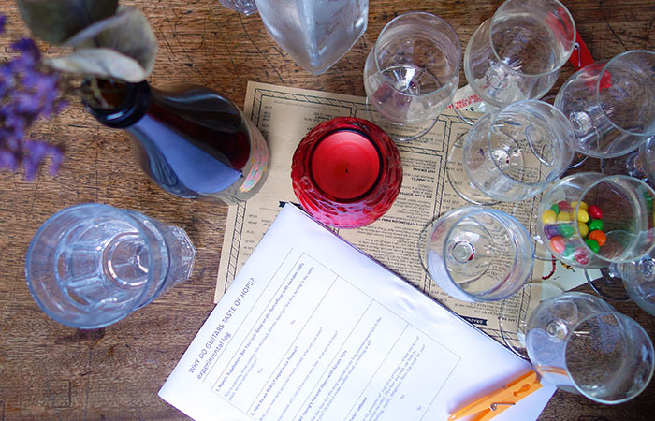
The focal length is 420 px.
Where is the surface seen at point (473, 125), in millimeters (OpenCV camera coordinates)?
(184, -107, 529)

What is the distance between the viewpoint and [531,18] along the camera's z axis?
506mm

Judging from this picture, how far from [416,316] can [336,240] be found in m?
0.14

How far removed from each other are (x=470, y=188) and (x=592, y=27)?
0.85 ft

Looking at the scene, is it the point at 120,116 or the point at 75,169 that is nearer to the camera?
the point at 120,116

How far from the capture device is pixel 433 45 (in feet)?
1.69

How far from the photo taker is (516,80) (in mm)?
490

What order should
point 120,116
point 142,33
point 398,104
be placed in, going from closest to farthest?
point 142,33, point 120,116, point 398,104

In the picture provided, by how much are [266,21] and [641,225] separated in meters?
0.50

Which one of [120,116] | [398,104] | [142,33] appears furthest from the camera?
[398,104]

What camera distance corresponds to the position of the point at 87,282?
0.47m

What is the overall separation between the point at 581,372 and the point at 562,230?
0.18 meters

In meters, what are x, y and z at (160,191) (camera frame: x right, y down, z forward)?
(-0.22, -0.02, 0.54)

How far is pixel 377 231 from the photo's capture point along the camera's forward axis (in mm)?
539

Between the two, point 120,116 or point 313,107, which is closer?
point 120,116

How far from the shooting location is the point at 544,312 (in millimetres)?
521

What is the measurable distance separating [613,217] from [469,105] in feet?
0.74

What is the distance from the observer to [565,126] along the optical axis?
0.47m

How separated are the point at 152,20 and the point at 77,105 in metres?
0.15

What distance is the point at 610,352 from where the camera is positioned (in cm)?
52

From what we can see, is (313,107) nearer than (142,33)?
No

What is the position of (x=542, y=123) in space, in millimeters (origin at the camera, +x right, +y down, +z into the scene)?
(257, -104, 500)

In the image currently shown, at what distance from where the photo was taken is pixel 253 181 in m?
0.49
